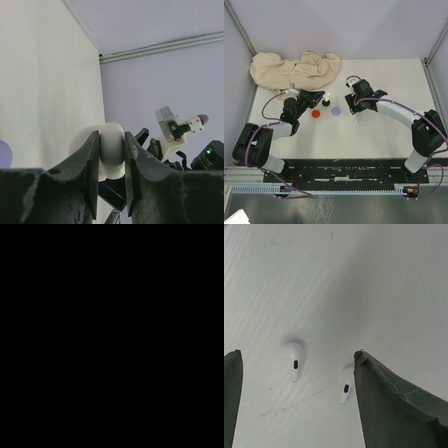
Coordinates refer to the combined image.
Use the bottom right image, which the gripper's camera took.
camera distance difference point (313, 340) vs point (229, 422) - 0.120m
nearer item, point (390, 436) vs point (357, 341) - point (390, 436)
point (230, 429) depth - 0.122m
